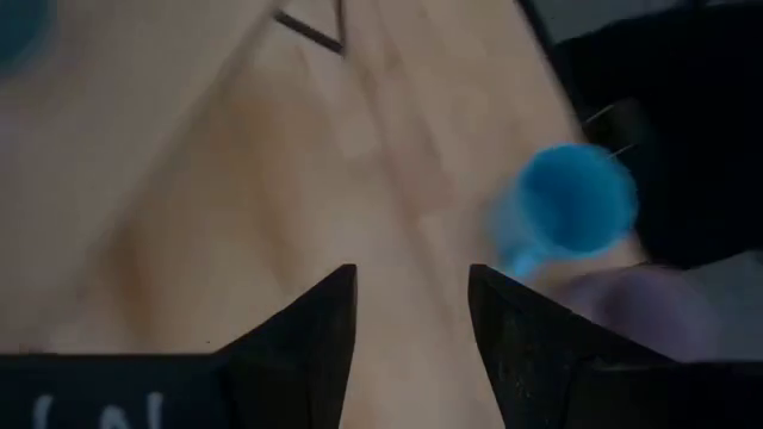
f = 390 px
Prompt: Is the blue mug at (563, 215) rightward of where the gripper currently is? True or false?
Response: true

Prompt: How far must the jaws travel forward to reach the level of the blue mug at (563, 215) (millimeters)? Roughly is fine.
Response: 243 mm

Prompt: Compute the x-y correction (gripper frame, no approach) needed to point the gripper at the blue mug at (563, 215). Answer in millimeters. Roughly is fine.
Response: 156 mm to the right, then 65 mm down

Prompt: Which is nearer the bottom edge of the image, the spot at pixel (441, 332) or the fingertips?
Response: the spot at pixel (441, 332)

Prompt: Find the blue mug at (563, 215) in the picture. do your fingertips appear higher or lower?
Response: lower

